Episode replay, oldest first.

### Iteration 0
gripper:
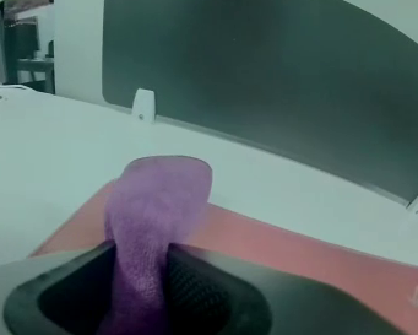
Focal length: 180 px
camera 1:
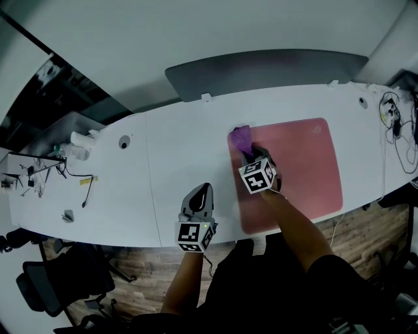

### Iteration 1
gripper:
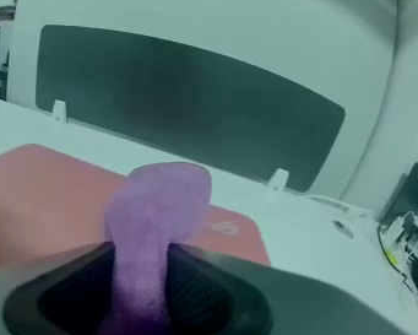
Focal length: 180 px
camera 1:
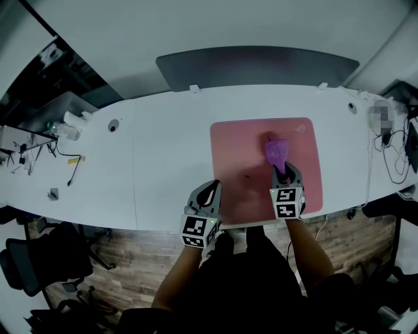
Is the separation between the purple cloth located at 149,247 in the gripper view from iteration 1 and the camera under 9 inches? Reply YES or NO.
YES
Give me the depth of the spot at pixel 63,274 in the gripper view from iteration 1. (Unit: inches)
about 2.1 inches
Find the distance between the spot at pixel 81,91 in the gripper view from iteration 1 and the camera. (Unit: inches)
about 13.7 inches
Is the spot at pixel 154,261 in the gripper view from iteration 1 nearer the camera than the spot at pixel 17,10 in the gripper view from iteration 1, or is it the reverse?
the spot at pixel 154,261 in the gripper view from iteration 1
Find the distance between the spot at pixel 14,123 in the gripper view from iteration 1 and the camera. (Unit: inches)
about 10.5 inches
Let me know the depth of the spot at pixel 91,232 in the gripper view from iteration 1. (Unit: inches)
about 6.7 inches
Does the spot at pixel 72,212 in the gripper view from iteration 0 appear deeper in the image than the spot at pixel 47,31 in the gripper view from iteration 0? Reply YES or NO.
NO
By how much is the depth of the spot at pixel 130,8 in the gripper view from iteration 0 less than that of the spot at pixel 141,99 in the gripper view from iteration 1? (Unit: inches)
6.7 inches
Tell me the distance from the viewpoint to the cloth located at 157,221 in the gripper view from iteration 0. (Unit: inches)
about 4.1 inches
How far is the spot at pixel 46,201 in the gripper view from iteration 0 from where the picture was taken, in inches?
about 4.7 inches
